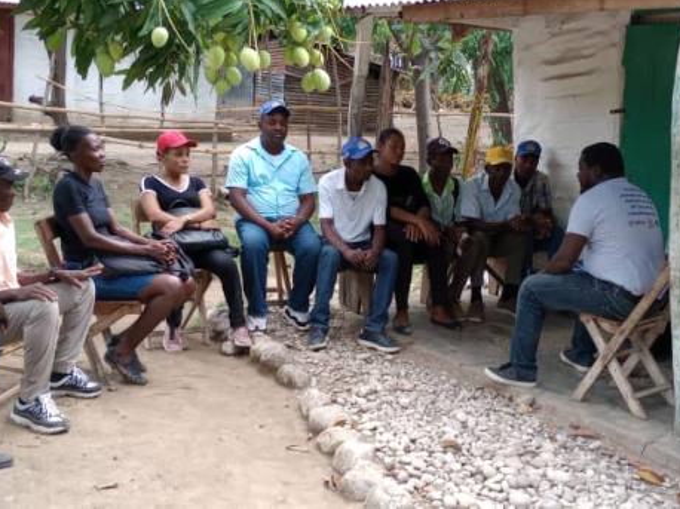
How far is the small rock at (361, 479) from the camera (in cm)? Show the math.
Edge pixels: (375, 464), (346, 496)
Actual size ≈ 17.9 cm
Size in pixels = √((375 - 346)² + (496 - 464)²) = 43 px
Focal length ≈ 990 px
Distance from the camera = focal length · actual size / size in pixels = 990 · 17.9 / 43 = 412.1 cm
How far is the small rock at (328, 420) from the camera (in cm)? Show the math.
Edge pixels: (306, 424), (342, 410)
Actual size ≈ 18.7 cm
Size in pixels = √((342 - 306)² + (424 - 410)²) = 39 px
Distance from the camera = focal length · actual size / size in pixels = 990 · 18.7 / 39 = 474.7 cm
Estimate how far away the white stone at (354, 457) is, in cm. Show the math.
Edge pixels: (331, 466), (372, 447)
Actual size ≈ 19.6 cm
Size in pixels = √((372 - 331)² + (466 - 447)²) = 45 px
Distance from the camera = focal length · actual size / size in pixels = 990 · 19.6 / 45 = 431.2 cm
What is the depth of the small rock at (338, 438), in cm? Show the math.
Edge pixels: (318, 448), (352, 429)
Actual size ≈ 17.9 cm
Size in pixels = √((352 - 318)² + (448 - 429)²) = 39 px
Distance from the camera = focal length · actual size / size in pixels = 990 · 17.9 / 39 = 454.4 cm
